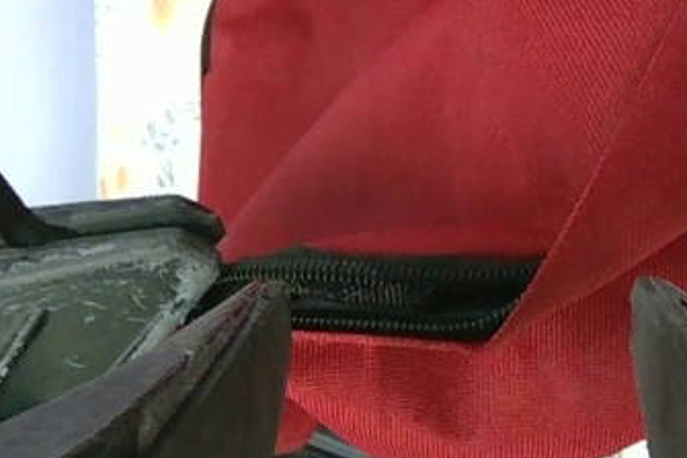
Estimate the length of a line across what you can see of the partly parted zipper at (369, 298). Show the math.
Real size: about 1.7 cm
Edges: (368, 333), (372, 255)
Apparent size = sqrt((372 - 368)^2 + (333 - 255)^2) = 78 px
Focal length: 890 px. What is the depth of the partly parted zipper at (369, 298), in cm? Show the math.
Distance = focal length * real size / apparent size = 890 * 1.7 / 78 = 19.4 cm
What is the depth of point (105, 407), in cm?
9.0
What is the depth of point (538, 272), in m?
0.165
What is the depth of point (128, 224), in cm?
17.7
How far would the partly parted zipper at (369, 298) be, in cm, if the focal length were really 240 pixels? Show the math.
Distance = focal length * real size / apparent size = 240 * 1.7 / 78 = 5.2 cm
